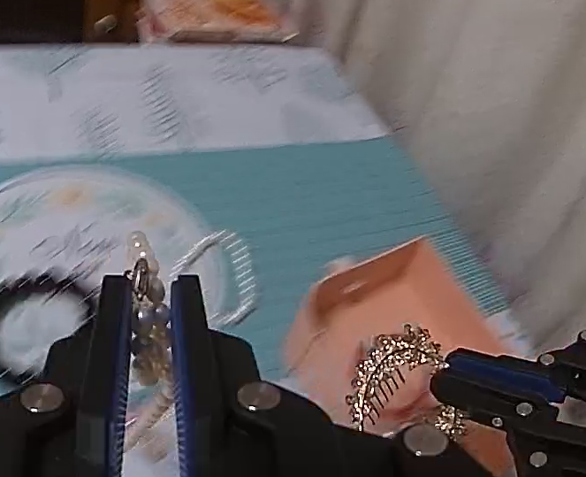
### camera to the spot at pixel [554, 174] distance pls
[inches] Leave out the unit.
22.7

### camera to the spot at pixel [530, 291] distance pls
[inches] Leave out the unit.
23.0

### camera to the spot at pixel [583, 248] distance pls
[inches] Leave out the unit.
19.9

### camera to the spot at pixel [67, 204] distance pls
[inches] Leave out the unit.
15.8

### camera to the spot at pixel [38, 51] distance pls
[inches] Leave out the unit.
20.7

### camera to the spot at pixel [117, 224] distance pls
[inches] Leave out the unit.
15.9

